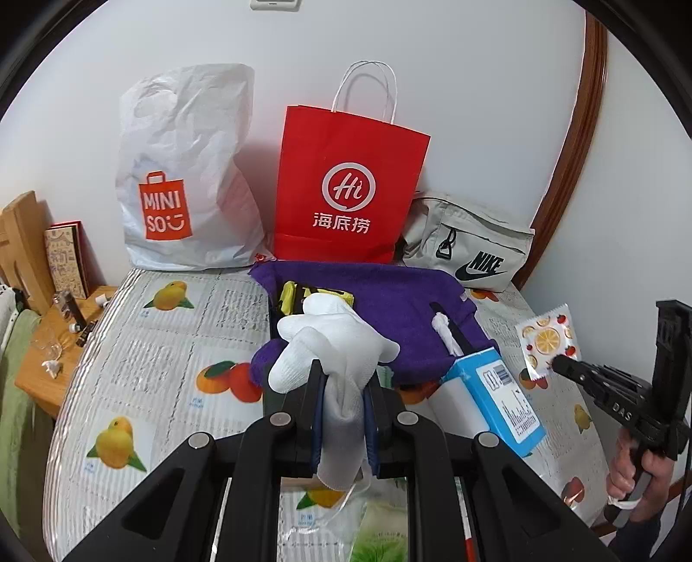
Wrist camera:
Q: Calculate the distance from the white Miniso bag at 186,182 to the blue tissue pack at 498,398.
A: 47.6 cm
Q: Quick one: the blue tissue pack at 498,398 or the purple towel at 389,303, which is farther out from the camera?
A: the purple towel
Q: Work out how far pixel 225,230 is from the purple towel at 389,303.
A: 29.0 cm
Q: What depth does the camera see the fruit-print tablecloth at 143,359 at?
A: 26.5 cm
Q: Depth order question: does the white Miniso bag at 186,182 come after the red paper bag at 350,190 going away from the camera? Return a boolean.
A: false
Q: Distance of the fruit-print tablecloth at 143,359 relative to pixel 294,466?
A: 31.5 cm
